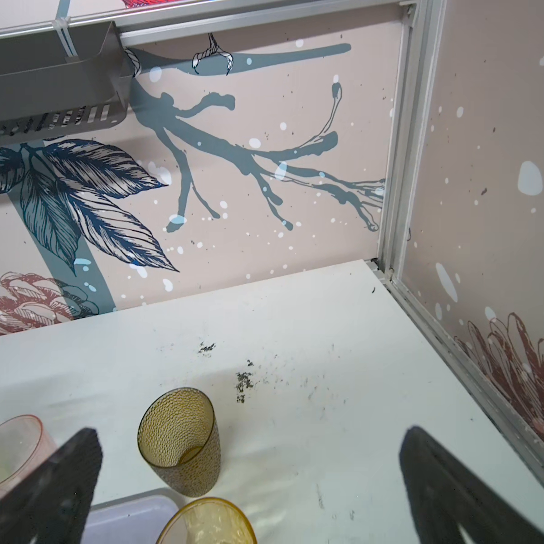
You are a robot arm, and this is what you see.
The estimated depth of the pale lavender plastic tray located at (133, 522) from the camera is 0.324 metres.
The low pink translucent tumbler located at (18, 446) lies ahead of the gripper tips, along the gripper axis, by 0.177 metres.
For the TCP to aim directly at the pale lavender plastic tray located at (133, 522), the required in-plane correction is 0.124 metres to the left and 0.285 metres down.
The low pink translucent tumbler located at (18, 446) lies to the gripper's left.
